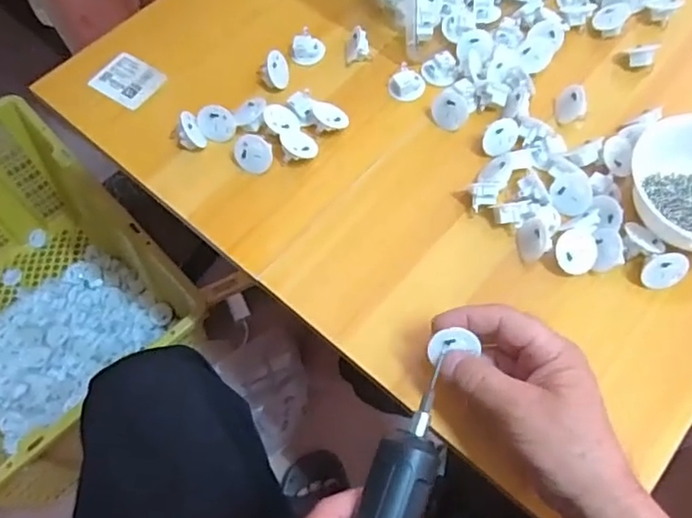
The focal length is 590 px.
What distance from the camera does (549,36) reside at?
1.749 feet

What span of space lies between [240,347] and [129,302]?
208 millimetres

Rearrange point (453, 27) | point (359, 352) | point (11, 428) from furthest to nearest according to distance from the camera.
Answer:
point (11, 428) → point (453, 27) → point (359, 352)

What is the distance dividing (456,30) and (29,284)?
801 millimetres

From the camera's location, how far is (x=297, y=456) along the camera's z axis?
2.789ft

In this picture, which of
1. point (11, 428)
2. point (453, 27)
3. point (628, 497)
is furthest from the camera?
point (11, 428)

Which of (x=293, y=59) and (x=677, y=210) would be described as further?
(x=293, y=59)

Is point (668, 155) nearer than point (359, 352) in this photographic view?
No

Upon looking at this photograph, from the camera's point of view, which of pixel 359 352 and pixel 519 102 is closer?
pixel 359 352

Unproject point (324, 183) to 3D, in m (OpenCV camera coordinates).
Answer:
(-0.018, -0.064, 0.493)

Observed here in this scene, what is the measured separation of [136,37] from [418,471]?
47.9 cm

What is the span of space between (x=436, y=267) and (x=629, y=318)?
0.485 ft

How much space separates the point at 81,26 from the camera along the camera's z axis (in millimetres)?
758

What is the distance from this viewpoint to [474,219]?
1.545ft

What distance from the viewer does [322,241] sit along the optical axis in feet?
1.548

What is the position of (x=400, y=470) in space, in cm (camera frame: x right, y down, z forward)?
(3.0, 11.6, 32.1)

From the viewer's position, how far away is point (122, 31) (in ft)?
1.872

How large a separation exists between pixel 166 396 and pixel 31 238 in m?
0.707

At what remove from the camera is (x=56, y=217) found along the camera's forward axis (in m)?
1.026

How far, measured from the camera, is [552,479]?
31.7cm

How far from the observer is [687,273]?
0.438m

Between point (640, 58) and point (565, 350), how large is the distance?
12.78 inches

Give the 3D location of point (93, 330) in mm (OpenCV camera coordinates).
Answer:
(-379, 108, 882)
